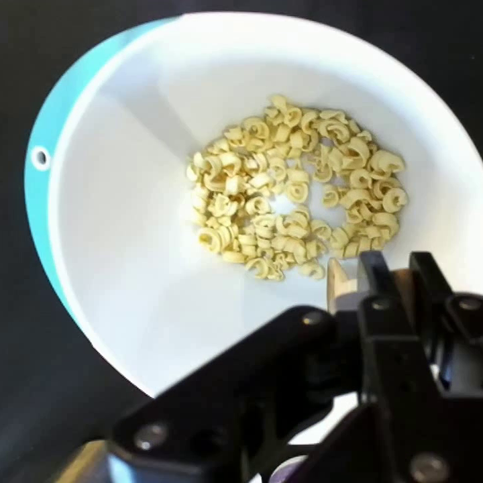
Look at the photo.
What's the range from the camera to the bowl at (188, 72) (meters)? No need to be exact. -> Somewhere near 0.33 meters.
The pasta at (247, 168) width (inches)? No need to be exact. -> About 7 inches.
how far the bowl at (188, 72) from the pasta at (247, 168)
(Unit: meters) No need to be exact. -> About 0.11 meters apart.
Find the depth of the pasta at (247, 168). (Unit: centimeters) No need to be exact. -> Maybe 43 centimeters.
